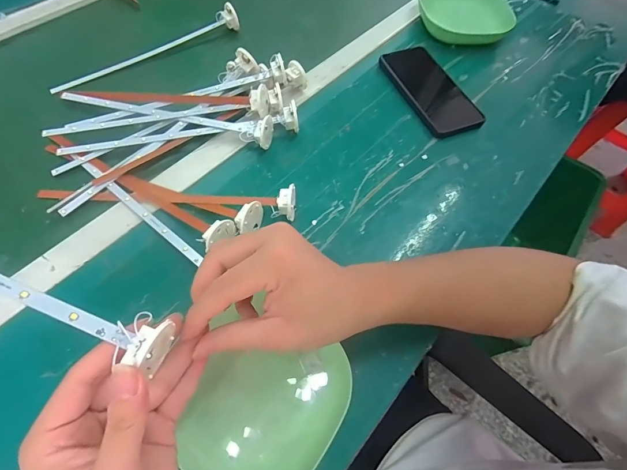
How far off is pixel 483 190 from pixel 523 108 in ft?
0.578

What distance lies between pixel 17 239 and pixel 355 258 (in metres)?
0.351

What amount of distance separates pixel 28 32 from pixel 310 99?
1.555 feet

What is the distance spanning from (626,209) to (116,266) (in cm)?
155.5

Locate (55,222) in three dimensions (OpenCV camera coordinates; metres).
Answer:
(-0.280, -0.014, 0.357)

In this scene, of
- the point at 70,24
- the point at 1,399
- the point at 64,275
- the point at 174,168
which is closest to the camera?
the point at 1,399

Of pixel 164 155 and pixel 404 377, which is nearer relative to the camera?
pixel 404 377

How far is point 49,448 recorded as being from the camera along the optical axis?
16.7cm

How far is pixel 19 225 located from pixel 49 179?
0.218 feet

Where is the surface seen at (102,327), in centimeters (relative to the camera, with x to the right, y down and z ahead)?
(-12.3, 5.4, 19.4)

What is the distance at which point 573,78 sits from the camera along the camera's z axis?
54.1 cm

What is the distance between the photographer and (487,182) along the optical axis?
1.395 feet

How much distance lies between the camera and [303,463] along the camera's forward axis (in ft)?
0.862

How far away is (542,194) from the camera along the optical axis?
105.6cm

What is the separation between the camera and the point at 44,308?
0.194 meters

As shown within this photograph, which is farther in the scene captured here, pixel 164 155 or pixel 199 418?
pixel 164 155

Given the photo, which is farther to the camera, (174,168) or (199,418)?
(174,168)

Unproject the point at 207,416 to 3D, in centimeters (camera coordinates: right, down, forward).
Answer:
(-8.7, 14.8, 27.6)

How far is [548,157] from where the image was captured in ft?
1.497

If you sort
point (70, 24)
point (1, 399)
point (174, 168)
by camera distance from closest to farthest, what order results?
point (1, 399) < point (174, 168) < point (70, 24)

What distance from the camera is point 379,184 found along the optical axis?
1.345 feet

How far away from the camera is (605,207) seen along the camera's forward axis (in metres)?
1.243

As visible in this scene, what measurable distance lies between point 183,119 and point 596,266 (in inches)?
17.89
